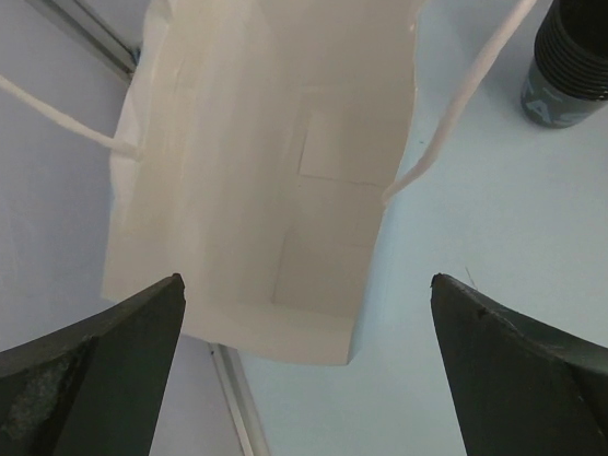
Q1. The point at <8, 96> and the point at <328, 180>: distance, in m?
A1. roughly 0.280m

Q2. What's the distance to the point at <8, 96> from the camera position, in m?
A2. roughly 0.325m

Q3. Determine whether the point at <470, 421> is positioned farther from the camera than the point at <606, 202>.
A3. no

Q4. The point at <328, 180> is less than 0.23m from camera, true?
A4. no

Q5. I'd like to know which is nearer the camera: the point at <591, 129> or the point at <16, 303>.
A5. the point at <16, 303>

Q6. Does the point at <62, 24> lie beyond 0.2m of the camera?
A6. yes

